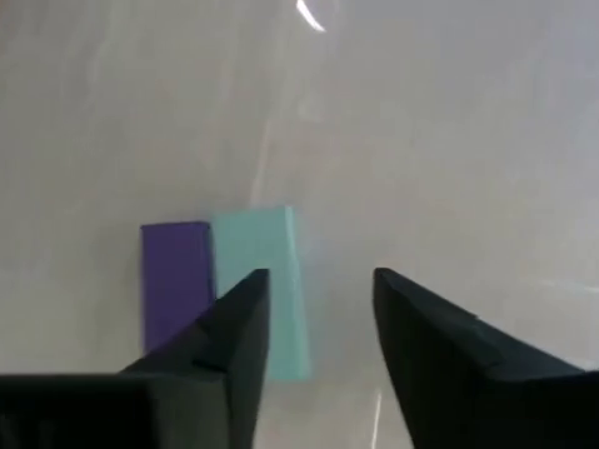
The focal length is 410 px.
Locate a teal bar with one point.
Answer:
(276, 280)

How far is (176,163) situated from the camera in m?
0.165

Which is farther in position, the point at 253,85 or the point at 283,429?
the point at 253,85

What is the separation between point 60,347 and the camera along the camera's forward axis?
151 millimetres

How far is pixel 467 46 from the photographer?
0.590 ft

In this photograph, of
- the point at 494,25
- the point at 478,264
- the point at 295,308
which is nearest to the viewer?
the point at 295,308

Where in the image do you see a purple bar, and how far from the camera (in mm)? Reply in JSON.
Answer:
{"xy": [175, 280], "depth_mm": 140}

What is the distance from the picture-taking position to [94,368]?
150mm

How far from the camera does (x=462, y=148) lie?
17.1 centimetres

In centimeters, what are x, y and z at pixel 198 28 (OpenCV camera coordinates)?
(-4.5, -8.7, 17.7)

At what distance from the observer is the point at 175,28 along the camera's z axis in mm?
177

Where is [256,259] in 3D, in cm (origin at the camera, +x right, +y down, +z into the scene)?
(-1.5, 1.2, 14.3)

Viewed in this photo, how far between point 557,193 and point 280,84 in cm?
12.4

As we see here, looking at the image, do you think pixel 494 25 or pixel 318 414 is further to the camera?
pixel 494 25

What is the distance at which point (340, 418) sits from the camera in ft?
0.492

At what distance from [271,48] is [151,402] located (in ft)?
0.557

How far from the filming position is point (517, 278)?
0.530 feet

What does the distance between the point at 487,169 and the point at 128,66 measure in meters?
0.159

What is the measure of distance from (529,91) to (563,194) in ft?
0.154
